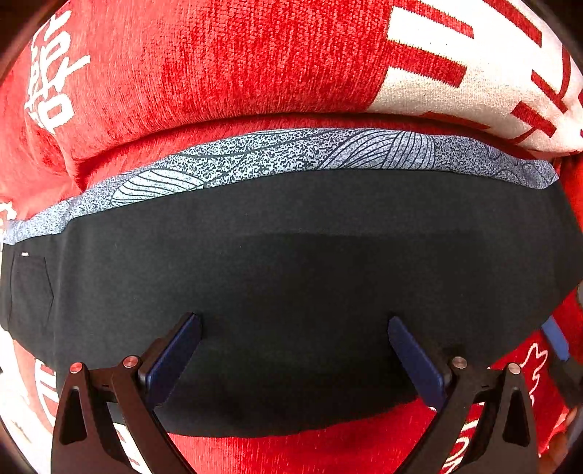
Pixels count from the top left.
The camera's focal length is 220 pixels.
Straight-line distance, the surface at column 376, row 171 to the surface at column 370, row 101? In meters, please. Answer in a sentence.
The 3D distance between the surface at column 376, row 171 and the surface at column 370, row 101 comes to 0.049 m.
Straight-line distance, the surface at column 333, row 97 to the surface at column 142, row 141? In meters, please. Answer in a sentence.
The 3D distance between the surface at column 333, row 97 and the surface at column 142, row 141 comes to 0.193 m.
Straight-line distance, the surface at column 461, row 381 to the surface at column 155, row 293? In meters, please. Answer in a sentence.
The 3D distance between the surface at column 461, row 381 and the surface at column 155, row 293 comes to 0.168 m.
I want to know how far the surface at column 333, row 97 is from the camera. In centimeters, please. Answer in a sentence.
The distance from the camera to the surface at column 333, row 97 is 10.9 cm.
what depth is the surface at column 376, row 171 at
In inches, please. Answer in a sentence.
The surface at column 376, row 171 has a depth from the camera of 5.6 in.
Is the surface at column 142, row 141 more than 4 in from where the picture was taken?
Yes
